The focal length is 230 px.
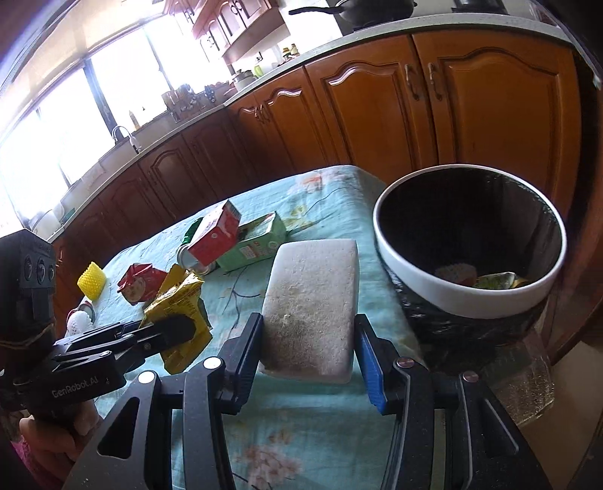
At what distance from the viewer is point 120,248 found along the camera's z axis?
47.58 inches

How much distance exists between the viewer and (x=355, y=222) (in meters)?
0.24

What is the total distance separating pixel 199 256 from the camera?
24.0 cm

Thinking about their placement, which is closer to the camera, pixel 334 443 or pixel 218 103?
pixel 334 443

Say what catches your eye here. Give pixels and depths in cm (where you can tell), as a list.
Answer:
- foam block (313, 302): 10.5 cm
- bin (415, 264)
- yellow packet (181, 302): 12.5 cm

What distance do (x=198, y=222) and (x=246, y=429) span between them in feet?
0.94

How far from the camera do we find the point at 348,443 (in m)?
0.10

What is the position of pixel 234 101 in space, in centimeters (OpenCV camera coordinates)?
(-43.9, -96.6, 114.5)

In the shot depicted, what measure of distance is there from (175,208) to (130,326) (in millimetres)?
1487

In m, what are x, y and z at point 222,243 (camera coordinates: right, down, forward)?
(-0.089, -0.016, 0.238)

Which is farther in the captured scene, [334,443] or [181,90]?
[181,90]

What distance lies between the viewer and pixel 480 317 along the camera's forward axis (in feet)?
0.41

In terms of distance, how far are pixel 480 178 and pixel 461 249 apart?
4.04 inches

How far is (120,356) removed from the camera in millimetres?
82

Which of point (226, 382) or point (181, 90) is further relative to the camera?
point (181, 90)

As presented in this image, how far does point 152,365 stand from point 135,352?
146 mm

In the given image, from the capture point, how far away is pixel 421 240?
0.860 feet

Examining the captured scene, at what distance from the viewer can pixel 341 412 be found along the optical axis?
0.378 feet
